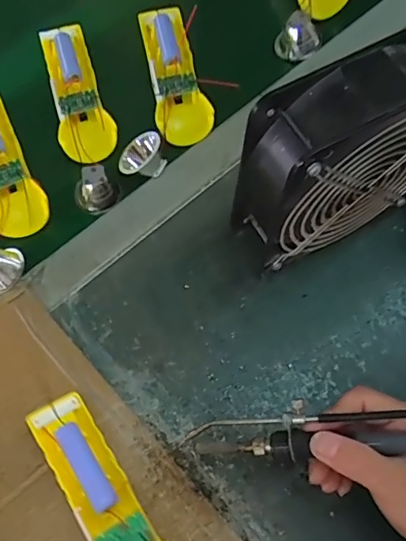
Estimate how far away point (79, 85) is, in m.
0.456
